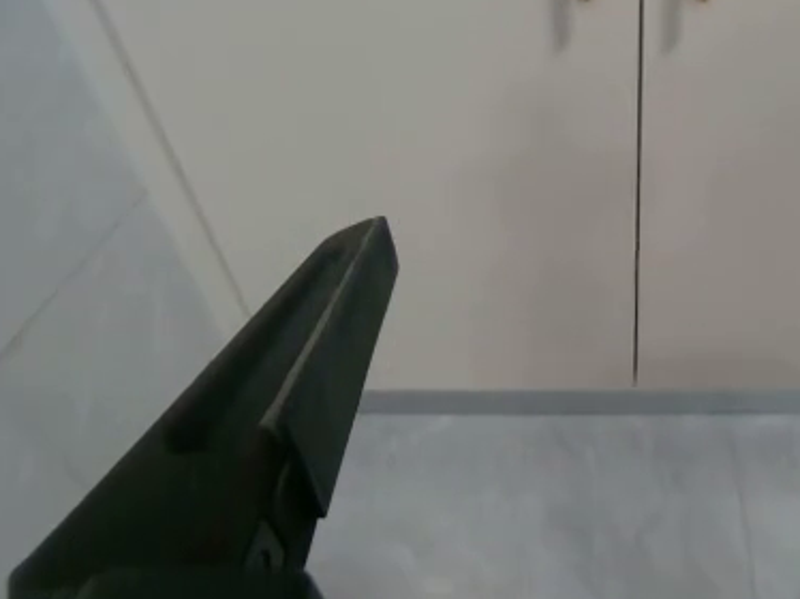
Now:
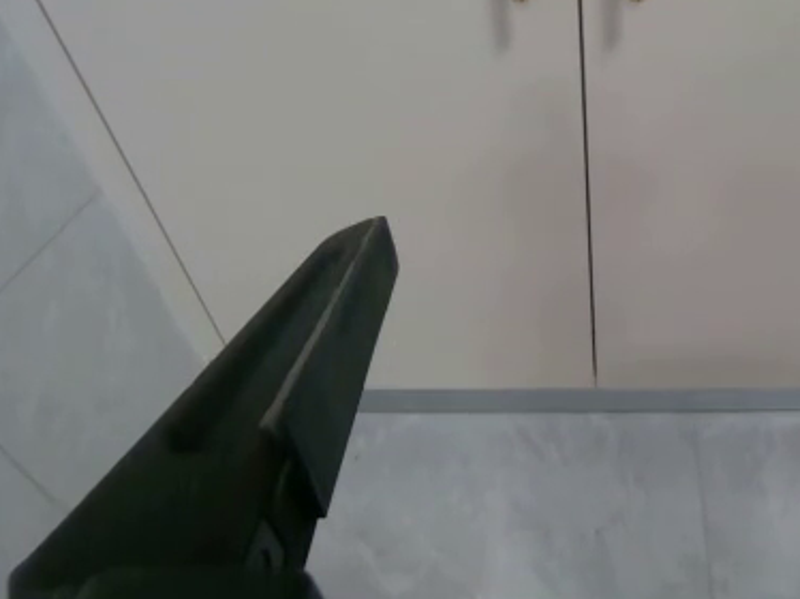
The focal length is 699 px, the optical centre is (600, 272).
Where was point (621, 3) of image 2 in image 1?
[683, 2]
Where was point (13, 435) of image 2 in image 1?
[64, 438]
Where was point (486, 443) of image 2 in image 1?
[521, 445]
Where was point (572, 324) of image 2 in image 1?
[614, 325]
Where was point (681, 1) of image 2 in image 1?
[743, 0]
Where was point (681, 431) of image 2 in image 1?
[716, 432]
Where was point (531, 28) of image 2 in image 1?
[590, 28]
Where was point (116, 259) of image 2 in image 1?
[159, 260]
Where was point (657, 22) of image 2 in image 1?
[718, 22]
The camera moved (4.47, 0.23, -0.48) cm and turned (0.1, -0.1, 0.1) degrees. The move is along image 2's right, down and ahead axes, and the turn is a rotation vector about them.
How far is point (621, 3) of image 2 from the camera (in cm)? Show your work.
In image 1: (683, 2)
Lens distortion: small
With the camera's turn undone = (683, 2) rotated by (-0.1, 0.1, -0.1) degrees = (684, 3)
Shift in x = 684 - 621 = 63 px
Pixels from centre = 684 - 600 = 84 px
Depth = (focal length * move right - pixels from centre * move ahead) / shift = (699 * 4.47 - 84 * (-0.48)) / 63 = (3124.53 - (-40.32)) / 63 = 3164.85 / 63 = 50.2 cm
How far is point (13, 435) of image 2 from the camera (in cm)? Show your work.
In image 1: (64, 438)
Lens distortion: too large to triangulate
Depth: about 53.4 cm
